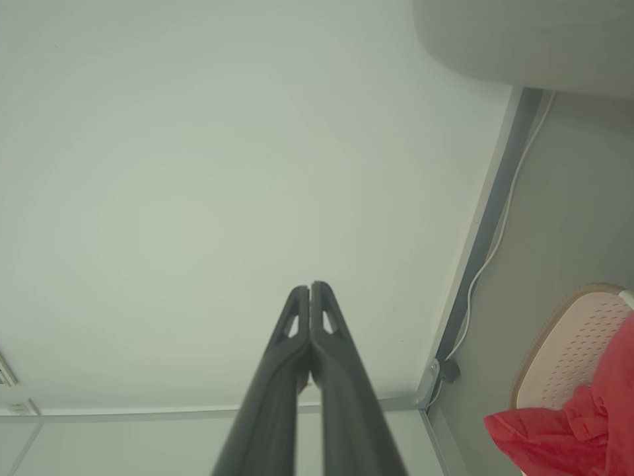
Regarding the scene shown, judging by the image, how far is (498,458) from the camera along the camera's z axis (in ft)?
2.32

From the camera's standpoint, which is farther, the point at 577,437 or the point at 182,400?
the point at 182,400

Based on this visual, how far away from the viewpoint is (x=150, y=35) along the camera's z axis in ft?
1.83

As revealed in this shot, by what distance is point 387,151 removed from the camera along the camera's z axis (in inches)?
27.54

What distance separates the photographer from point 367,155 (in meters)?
0.70

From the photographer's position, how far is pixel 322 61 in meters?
0.62

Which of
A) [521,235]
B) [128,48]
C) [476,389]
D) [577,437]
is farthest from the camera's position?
[476,389]

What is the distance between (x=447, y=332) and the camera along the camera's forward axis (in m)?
0.91

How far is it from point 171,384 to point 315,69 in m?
0.87

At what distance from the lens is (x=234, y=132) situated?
0.64 meters

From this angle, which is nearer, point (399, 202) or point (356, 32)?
point (356, 32)

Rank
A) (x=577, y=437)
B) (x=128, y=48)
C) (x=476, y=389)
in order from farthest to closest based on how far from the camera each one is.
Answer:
(x=476, y=389) → (x=128, y=48) → (x=577, y=437)

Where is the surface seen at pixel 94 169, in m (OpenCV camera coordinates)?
(-0.440, -0.135, 0.630)

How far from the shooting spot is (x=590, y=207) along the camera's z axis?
547 millimetres

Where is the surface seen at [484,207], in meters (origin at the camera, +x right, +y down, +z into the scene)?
(0.385, -0.069, 0.767)

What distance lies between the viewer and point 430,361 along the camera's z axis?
0.95 metres

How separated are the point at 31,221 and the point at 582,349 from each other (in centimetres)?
100.8

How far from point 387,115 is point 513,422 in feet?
1.93

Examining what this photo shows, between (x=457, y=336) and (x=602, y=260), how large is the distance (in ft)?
1.53

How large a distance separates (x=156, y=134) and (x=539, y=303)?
0.81 m

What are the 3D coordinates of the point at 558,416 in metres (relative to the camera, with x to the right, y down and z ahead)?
(0.367, 0.271, 0.471)

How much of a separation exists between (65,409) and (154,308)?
0.50 metres

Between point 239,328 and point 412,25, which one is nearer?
point 412,25
